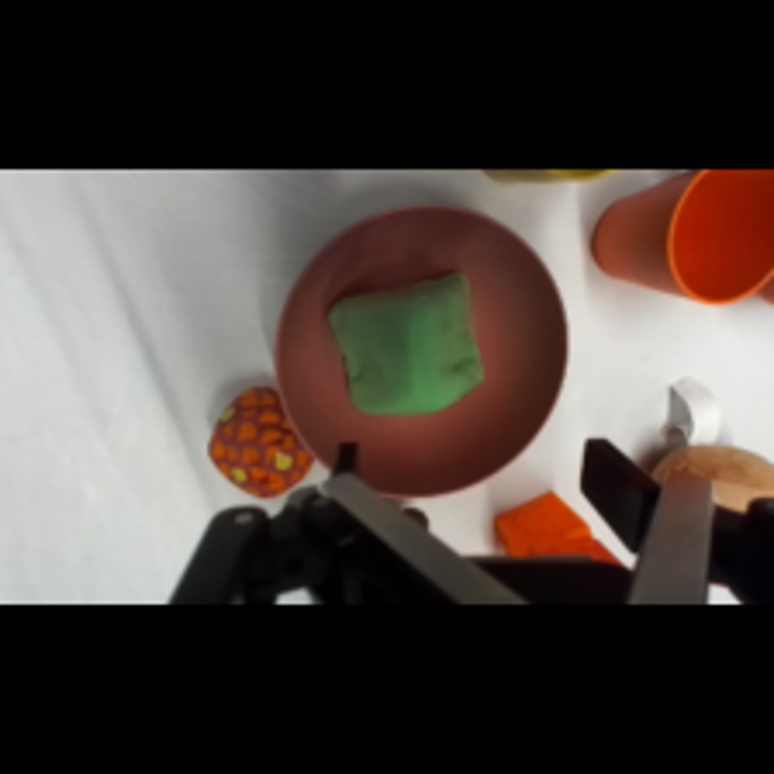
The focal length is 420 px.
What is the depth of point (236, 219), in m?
0.261
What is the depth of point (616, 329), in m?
0.324
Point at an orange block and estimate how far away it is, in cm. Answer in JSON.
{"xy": [547, 526], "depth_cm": 32.6}
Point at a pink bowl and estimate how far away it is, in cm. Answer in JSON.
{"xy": [520, 319], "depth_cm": 27.4}
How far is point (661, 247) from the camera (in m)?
0.233
